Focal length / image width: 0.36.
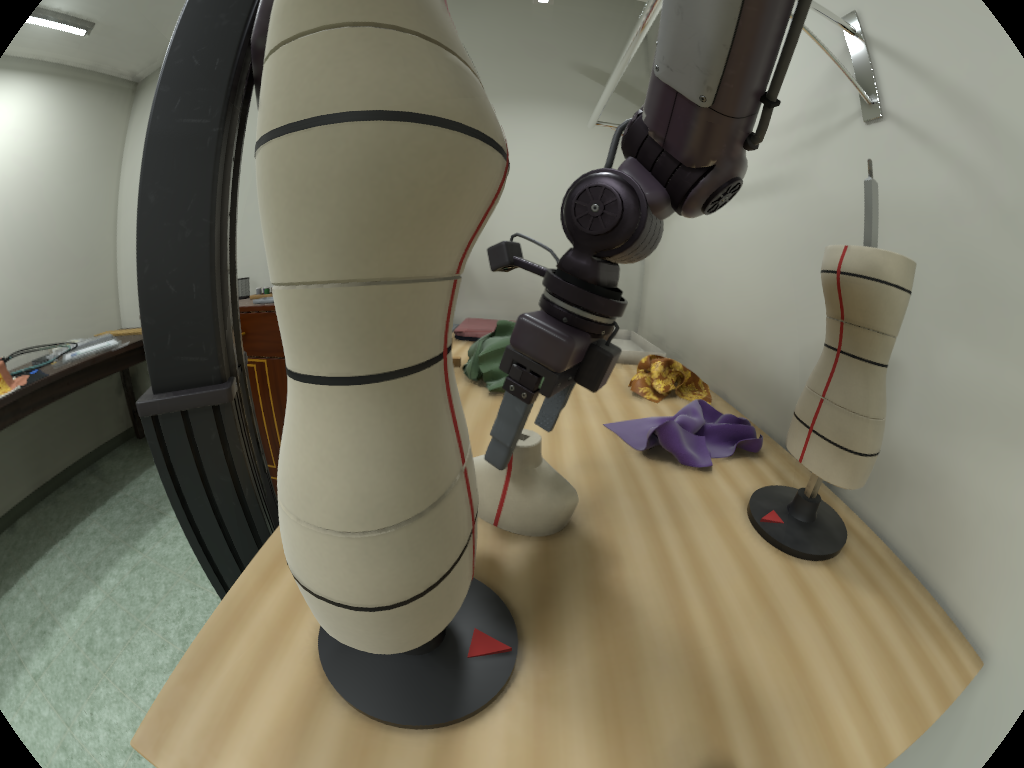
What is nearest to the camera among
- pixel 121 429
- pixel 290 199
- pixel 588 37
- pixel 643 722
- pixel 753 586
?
pixel 290 199

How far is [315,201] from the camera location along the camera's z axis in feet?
0.26

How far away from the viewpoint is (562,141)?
1197 millimetres

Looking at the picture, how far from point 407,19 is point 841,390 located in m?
0.41

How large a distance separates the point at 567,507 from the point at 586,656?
14.6 centimetres

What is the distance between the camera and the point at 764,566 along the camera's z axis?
271mm

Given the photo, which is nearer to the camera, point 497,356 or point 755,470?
point 755,470

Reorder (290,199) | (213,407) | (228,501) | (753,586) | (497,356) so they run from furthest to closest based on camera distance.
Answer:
(497,356) > (228,501) > (213,407) > (753,586) > (290,199)

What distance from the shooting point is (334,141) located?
71mm

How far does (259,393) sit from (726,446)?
1.47 metres

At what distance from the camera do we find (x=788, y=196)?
47.8 centimetres

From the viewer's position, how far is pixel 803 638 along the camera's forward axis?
0.18 m

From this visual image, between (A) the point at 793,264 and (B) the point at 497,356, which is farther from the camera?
(B) the point at 497,356

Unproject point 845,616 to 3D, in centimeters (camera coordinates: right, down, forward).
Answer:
(30.6, 21.4, 18.5)

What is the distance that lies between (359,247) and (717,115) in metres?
0.19

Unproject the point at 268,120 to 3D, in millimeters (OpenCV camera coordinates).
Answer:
(-69, -74, 68)

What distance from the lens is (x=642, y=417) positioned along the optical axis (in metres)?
0.62

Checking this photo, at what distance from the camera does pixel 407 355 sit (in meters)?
0.12

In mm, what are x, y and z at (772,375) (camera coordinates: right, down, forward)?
(494, -16, 573)

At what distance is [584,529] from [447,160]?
343 millimetres

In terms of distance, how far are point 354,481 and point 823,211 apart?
70.2 centimetres

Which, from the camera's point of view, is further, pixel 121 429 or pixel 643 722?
pixel 121 429

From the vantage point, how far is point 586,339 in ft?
0.87
